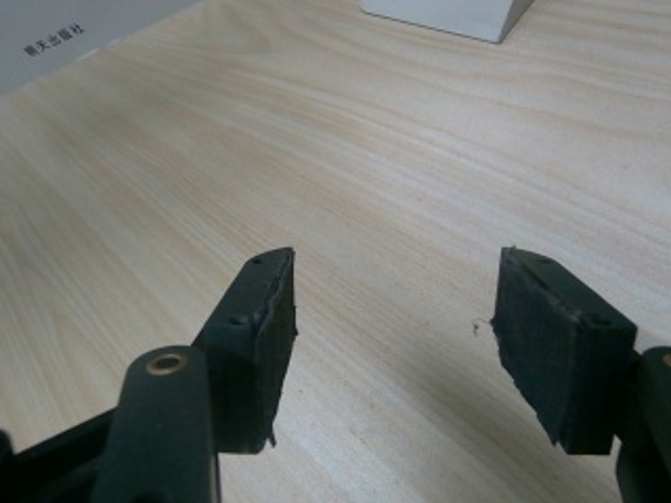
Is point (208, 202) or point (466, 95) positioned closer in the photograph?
point (466, 95)

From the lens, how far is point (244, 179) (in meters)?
0.210

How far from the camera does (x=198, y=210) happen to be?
21.3 cm

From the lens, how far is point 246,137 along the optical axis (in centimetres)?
22.2

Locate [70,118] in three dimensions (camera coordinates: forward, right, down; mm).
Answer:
(297, -169, -85)

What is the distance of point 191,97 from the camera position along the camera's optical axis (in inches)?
10.04

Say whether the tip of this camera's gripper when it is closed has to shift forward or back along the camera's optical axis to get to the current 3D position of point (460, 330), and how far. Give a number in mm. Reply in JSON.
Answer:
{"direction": "forward", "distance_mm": 31}

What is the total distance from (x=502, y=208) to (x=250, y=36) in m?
0.183

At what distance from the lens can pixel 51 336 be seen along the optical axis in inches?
8.45

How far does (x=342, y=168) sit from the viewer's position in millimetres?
190

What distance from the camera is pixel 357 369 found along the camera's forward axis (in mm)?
150

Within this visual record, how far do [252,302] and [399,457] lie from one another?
7.8 centimetres

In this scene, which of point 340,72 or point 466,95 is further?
point 340,72

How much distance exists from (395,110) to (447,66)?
2.9 centimetres

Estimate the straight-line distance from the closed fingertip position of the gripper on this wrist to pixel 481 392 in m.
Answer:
0.050

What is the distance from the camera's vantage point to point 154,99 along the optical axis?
0.269 metres

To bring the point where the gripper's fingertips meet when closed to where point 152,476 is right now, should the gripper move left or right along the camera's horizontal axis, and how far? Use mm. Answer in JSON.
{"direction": "left", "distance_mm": 35}

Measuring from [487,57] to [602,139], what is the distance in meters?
0.061

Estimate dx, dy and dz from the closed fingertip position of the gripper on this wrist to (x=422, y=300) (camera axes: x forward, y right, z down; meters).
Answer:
(0.040, 0.015, 0.010)

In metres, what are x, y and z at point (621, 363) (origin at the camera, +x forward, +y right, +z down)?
(0.060, 0.039, 0.015)

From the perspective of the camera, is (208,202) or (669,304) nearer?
(669,304)

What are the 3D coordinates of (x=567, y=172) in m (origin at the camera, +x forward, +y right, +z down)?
(0.150, 0.078, -0.027)

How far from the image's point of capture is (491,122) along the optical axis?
171 mm

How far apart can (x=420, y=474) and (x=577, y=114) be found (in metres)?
0.132

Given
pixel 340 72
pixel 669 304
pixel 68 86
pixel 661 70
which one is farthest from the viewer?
pixel 68 86

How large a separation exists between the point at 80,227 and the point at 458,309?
0.200m

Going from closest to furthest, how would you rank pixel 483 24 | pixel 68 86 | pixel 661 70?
pixel 661 70 < pixel 483 24 < pixel 68 86
